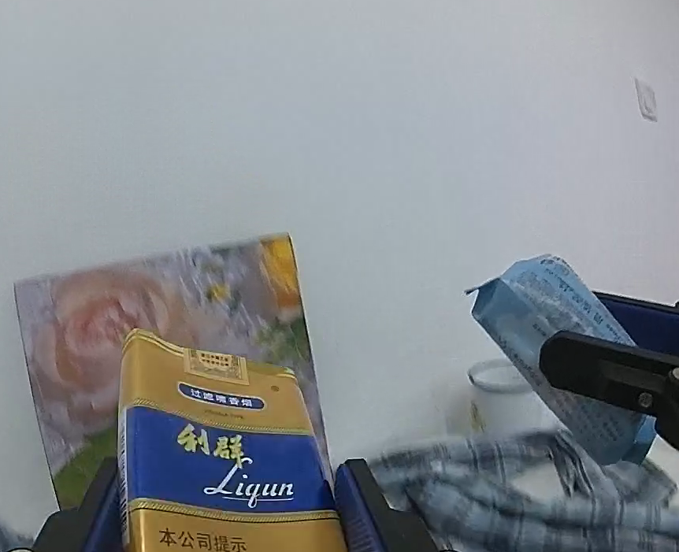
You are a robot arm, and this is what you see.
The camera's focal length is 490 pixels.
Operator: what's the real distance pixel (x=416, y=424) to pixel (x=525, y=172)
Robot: The distance separating pixel (x=416, y=424) and pixel (x=525, y=172) is roughly 42.7 cm.
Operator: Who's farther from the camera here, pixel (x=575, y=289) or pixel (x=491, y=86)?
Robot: Ranking pixel (x=575, y=289) and pixel (x=491, y=86) by depth, the farther comes out as pixel (x=491, y=86).
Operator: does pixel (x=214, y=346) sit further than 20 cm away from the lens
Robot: yes
